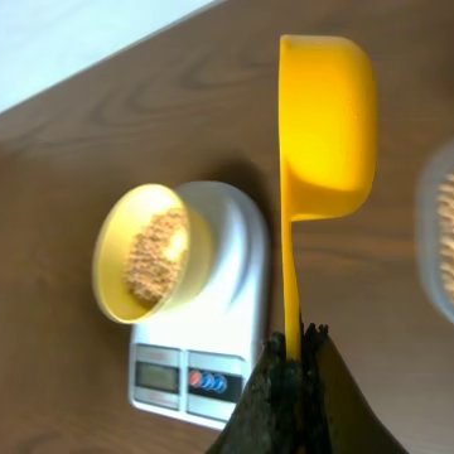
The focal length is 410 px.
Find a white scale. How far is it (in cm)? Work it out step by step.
Location: (194, 352)
Endpoints: (173, 416), (241, 192)
Span in the image = sqrt((241 - 173)^2 + (416 - 192)^2) = 234 px
Actual span: about 21.4 cm
Distance = focal length * actual span / span in the image = 410 * 21.4 / 234 = 37.5 cm
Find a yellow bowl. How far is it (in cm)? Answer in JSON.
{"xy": [149, 199], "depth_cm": 36.9}
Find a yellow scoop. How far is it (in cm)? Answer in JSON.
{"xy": [325, 111], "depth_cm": 12.3}
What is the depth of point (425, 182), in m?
0.24
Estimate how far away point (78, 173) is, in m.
0.60
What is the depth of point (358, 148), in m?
0.13
